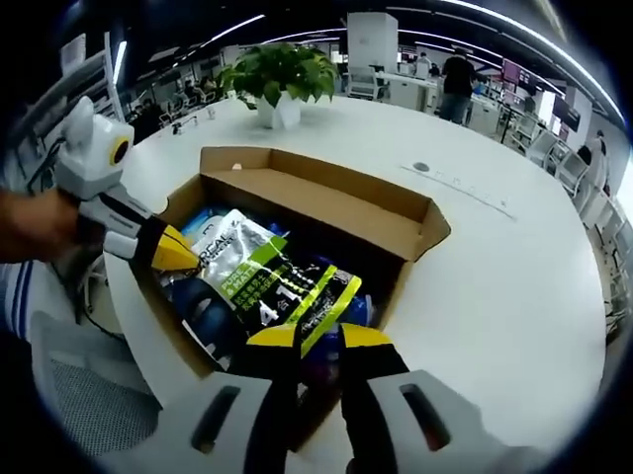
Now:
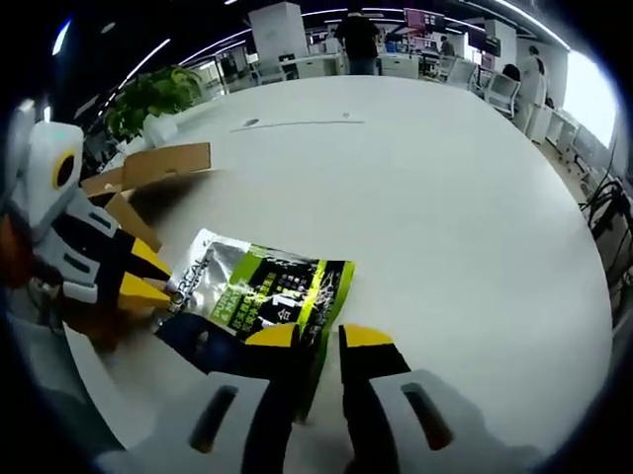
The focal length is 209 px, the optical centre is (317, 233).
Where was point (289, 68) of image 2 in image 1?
[381, 82]
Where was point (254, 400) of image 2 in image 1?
on the gripper
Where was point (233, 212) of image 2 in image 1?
[463, 297]
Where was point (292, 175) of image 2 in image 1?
[494, 270]
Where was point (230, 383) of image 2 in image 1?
on the gripper
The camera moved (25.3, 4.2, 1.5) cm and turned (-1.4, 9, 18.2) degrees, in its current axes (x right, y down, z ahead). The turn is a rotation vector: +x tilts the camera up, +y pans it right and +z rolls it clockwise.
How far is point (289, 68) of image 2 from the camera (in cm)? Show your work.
Match in image 1: (381, 82)
Lens distortion: too large to triangulate
Depth by eye ~ 246.8 cm
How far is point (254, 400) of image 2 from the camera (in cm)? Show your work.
Match in image 1: it moves with the camera, so can't triangulate
Depth by eye ~ 4.3 cm
